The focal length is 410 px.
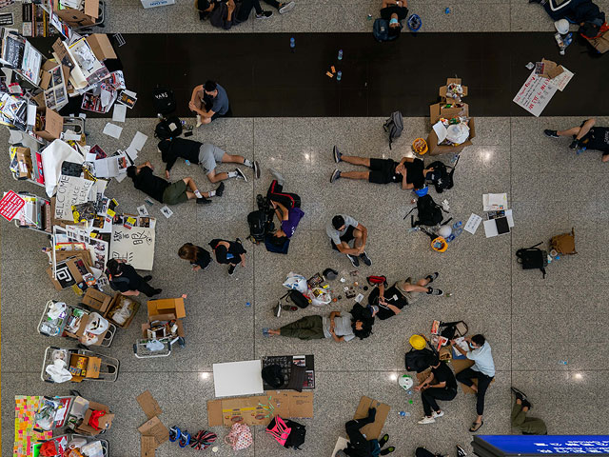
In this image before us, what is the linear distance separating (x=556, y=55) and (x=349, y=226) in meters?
3.91

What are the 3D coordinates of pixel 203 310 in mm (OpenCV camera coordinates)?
(-1432, 1163, 5777)

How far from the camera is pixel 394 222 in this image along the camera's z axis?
19.1ft

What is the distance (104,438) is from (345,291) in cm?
397

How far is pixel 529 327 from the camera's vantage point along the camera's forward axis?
5.83m

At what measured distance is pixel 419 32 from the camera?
5848 mm

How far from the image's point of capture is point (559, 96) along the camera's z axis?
5875 millimetres

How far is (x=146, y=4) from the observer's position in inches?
226

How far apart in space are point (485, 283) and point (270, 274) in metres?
3.06

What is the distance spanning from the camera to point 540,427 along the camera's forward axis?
566 centimetres

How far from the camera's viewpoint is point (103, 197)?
18.4 ft

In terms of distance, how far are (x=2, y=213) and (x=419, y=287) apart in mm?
5475

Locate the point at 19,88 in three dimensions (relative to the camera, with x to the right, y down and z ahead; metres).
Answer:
(-3.73, -1.84, 5.36)

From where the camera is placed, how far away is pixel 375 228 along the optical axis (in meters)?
5.81

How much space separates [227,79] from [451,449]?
614 cm

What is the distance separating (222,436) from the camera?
5770mm

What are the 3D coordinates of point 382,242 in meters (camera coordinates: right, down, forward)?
(1.10, 0.20, 5.81)

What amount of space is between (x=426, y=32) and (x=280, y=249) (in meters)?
3.74
